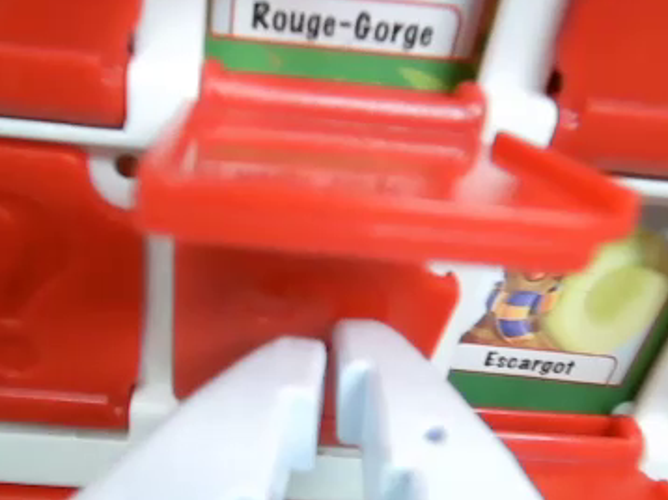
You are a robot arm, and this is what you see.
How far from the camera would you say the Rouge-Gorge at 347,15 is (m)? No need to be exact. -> 0.06 m
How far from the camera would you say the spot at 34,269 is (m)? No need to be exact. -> 0.07 m
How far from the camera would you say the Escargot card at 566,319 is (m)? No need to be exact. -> 0.09 m
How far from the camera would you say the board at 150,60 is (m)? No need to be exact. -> 0.06 m
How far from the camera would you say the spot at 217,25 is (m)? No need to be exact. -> 0.06 m
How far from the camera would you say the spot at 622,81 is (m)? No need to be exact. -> 0.06 m
